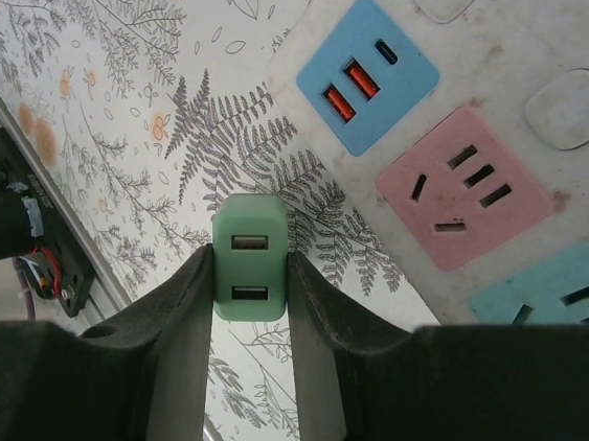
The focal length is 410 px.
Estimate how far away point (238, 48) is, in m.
0.188
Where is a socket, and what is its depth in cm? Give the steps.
Location: (461, 193)
Edges: (421, 139), (502, 243)
Size in the image = √((502 − 421)² + (243 − 139)²) = 132 px
Physical size ≈ 3.4 cm
Depth = focal length × physical size ÷ size in the image = 410 × 3.4 ÷ 132 = 10.6 cm
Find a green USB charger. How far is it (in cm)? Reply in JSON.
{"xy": [250, 222], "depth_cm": 13.6}
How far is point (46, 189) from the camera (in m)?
0.363
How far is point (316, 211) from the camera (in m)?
0.177
